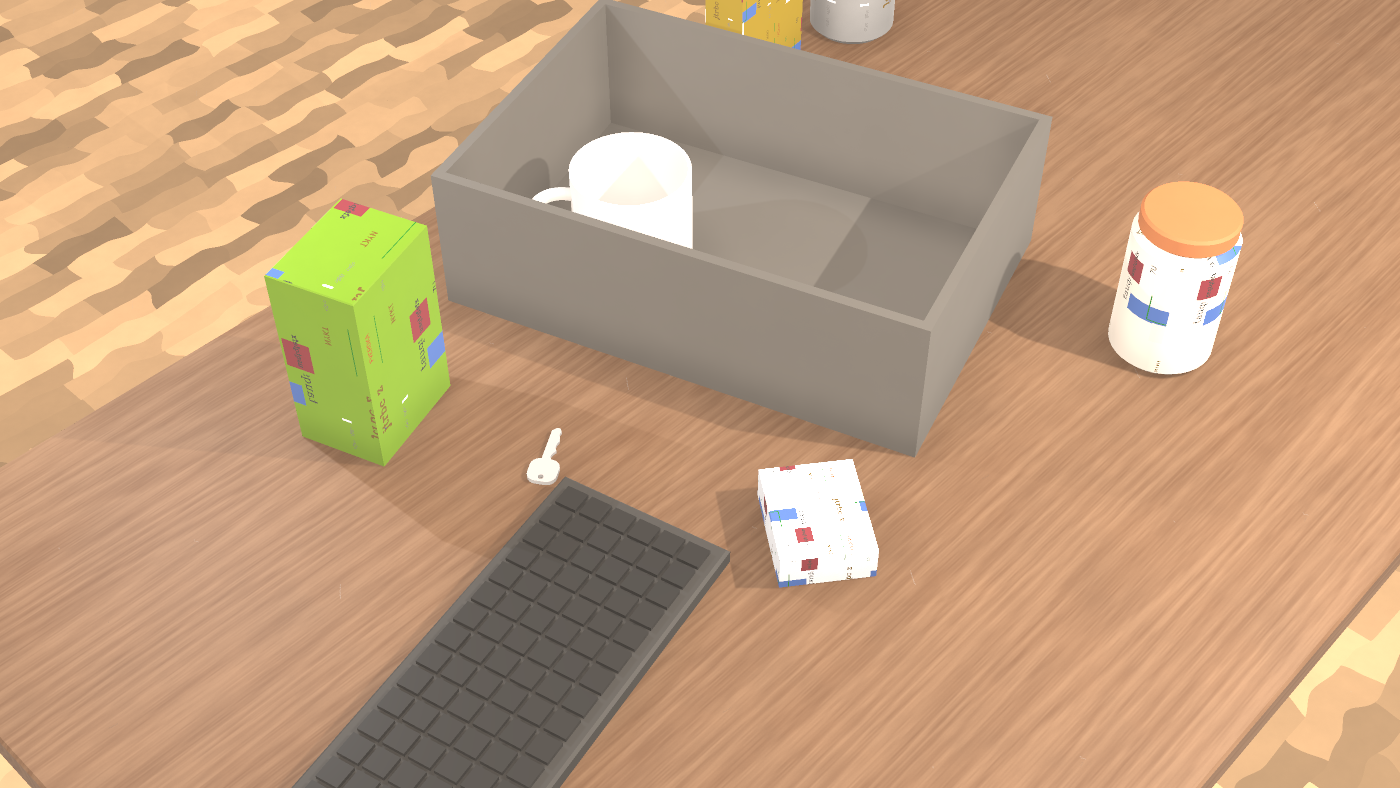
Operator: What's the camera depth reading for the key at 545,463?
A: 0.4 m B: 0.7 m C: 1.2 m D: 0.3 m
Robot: C
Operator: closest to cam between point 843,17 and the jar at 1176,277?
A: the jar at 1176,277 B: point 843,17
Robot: A
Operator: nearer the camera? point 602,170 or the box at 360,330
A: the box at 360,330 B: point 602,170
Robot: A
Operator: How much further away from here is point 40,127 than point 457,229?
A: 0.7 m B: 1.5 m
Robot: B
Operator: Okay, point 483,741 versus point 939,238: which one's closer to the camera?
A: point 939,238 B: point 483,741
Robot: B
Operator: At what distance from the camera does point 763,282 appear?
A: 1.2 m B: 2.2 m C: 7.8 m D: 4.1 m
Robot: A
